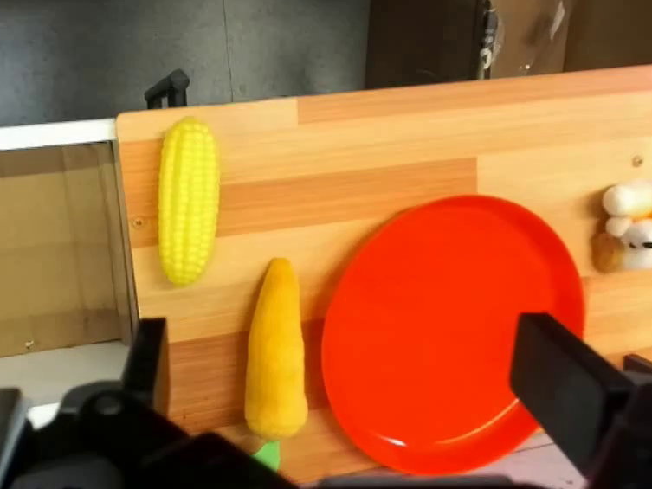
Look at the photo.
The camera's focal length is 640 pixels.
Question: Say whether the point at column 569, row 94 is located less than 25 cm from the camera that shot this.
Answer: No

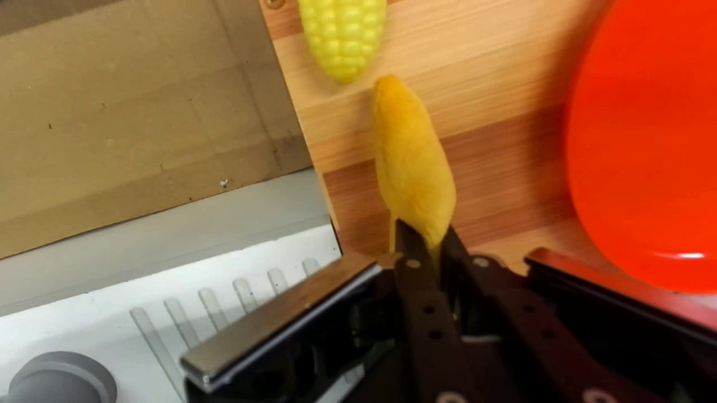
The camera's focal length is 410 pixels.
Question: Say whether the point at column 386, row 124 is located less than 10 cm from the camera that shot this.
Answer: No

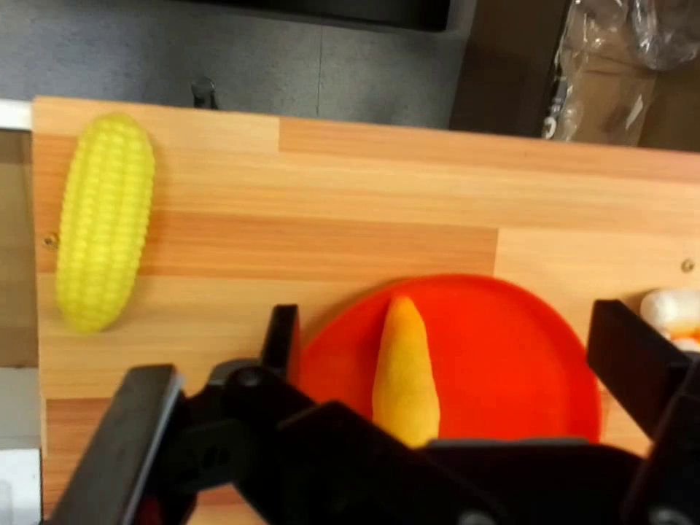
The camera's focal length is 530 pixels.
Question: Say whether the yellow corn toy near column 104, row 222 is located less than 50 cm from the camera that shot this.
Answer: Yes

